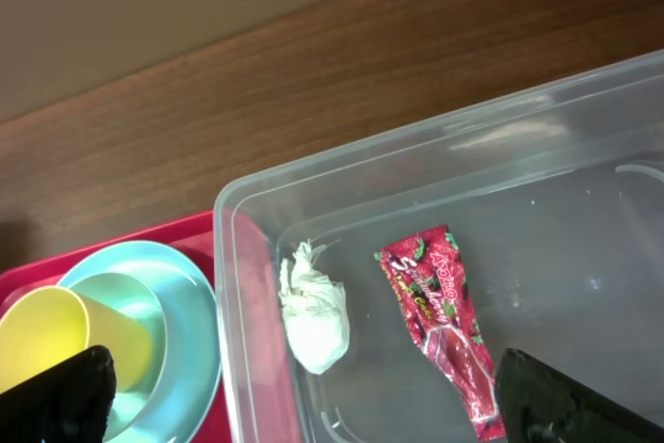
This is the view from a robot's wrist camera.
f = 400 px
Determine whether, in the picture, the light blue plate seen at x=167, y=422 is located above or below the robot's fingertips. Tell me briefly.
The light blue plate seen at x=167, y=422 appears below the robot's fingertips in the picture.
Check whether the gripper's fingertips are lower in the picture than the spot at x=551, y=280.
Yep.
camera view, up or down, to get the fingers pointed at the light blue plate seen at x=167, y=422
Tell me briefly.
Go down to aim at the light blue plate seen at x=167, y=422.
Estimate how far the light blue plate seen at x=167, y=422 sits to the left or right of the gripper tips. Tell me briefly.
Just about 10.2 centimeters left.
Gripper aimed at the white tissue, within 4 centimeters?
nope
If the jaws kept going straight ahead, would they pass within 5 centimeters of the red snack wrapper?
nope
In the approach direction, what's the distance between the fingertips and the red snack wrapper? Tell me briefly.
The red snack wrapper is 17.3 centimeters ahead.
